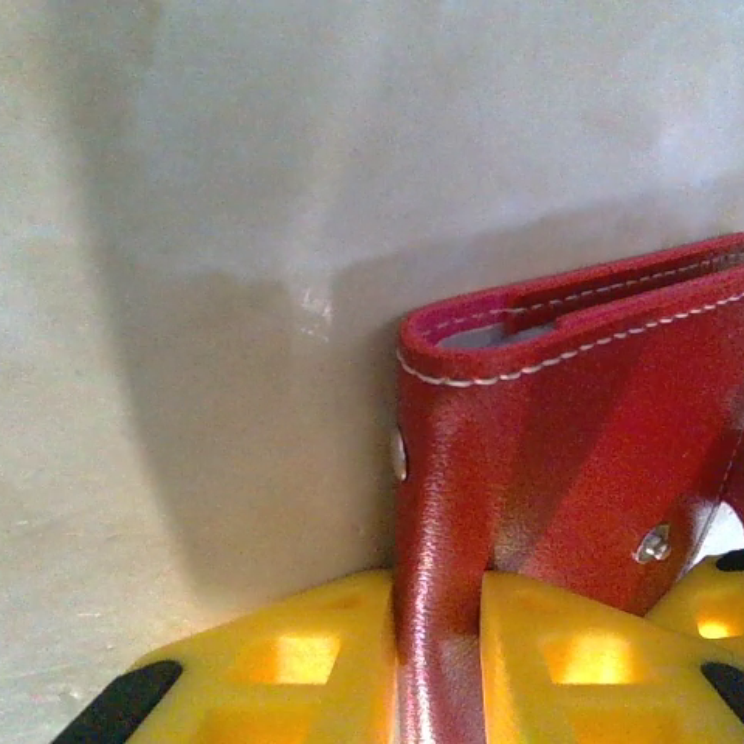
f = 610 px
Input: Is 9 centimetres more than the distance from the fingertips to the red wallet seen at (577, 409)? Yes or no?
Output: yes
